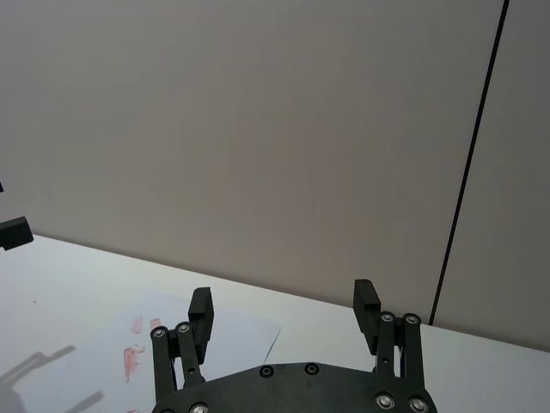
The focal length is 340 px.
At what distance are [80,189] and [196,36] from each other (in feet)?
1.07

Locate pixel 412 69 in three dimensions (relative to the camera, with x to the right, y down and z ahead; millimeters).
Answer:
(158, -159, 390)

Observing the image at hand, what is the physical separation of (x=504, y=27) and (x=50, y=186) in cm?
69.7

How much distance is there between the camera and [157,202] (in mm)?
535

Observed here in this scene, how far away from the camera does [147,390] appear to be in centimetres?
33.3

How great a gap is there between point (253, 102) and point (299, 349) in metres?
0.32

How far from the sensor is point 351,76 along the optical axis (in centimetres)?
41.0

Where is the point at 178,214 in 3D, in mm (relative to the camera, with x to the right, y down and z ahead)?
(-154, 13, 530)

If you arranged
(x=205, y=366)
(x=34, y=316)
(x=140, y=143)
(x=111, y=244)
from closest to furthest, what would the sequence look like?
(x=205, y=366) < (x=34, y=316) < (x=140, y=143) < (x=111, y=244)

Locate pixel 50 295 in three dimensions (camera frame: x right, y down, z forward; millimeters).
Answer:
(-302, 119, 445)

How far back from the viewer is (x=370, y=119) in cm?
41.6

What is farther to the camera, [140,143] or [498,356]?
[140,143]

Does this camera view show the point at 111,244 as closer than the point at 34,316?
No

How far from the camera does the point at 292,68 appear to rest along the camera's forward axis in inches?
16.77

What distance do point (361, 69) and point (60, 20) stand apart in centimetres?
44.2

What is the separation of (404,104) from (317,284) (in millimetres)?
270

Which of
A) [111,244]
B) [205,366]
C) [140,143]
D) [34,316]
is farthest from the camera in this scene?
[111,244]

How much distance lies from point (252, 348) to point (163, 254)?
24.6 cm

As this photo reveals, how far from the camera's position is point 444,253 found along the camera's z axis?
0.43 meters

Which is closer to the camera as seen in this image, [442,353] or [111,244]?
[442,353]

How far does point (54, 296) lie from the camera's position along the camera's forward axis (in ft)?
1.46

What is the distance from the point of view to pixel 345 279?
0.48 meters

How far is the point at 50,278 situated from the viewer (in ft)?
1.57
